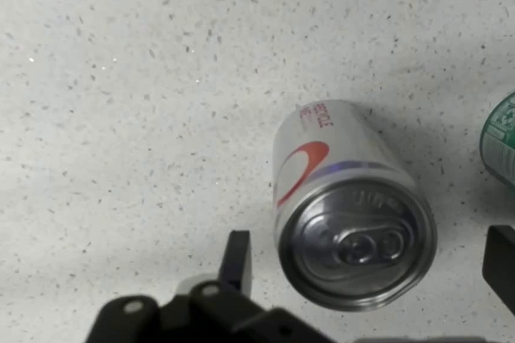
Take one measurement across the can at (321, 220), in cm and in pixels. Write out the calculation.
Actual span ~ 5.4 cm
Opposite edges: (277, 252), (403, 164)
Span in the image = sqrt((403 - 277)**2 + (252 - 164)**2) = 154 px
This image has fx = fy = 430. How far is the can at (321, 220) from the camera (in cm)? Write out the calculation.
Depth = focal length * actual span / span in the image = 430 * 5.4 / 154 = 15.1 cm
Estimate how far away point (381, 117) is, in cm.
23.7
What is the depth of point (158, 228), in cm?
25.9
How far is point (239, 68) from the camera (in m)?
0.222
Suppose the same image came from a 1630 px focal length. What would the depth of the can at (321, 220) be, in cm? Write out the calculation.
Depth = focal length * actual span / span in the image = 1630 * 5.4 / 154 = 57.2 cm
